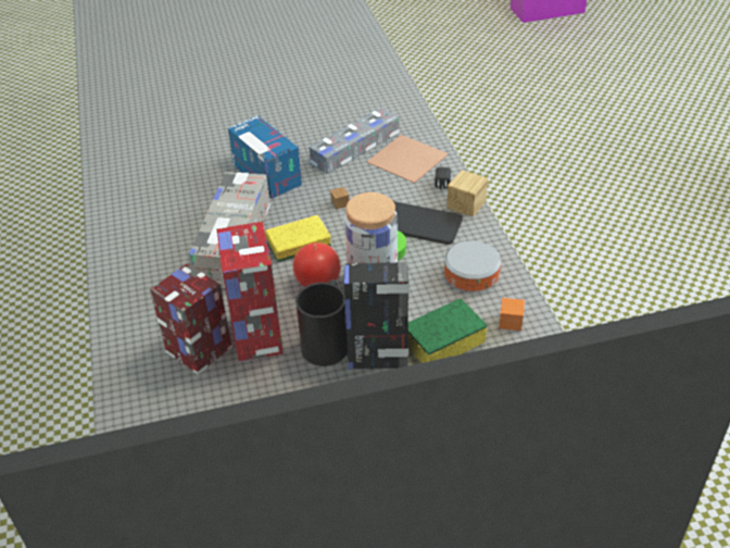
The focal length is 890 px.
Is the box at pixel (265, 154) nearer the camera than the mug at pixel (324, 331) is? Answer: nope
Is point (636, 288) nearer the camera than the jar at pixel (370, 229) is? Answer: nope
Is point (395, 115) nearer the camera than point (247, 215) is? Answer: nope
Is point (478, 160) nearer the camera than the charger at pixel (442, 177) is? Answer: nope
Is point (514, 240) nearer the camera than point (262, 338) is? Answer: nope
